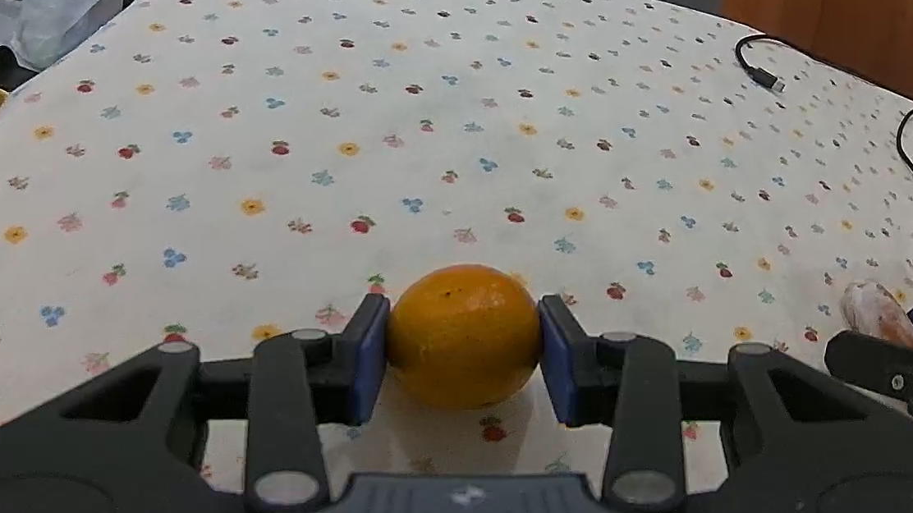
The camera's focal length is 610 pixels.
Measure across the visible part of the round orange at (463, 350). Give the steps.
Physical span ≈ 3.3 cm
Opposite edges: (463, 264), (463, 409)
Span in the image = 409 - 264 = 145 px
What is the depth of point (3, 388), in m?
0.112
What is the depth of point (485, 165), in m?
0.232
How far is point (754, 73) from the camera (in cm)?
38.4
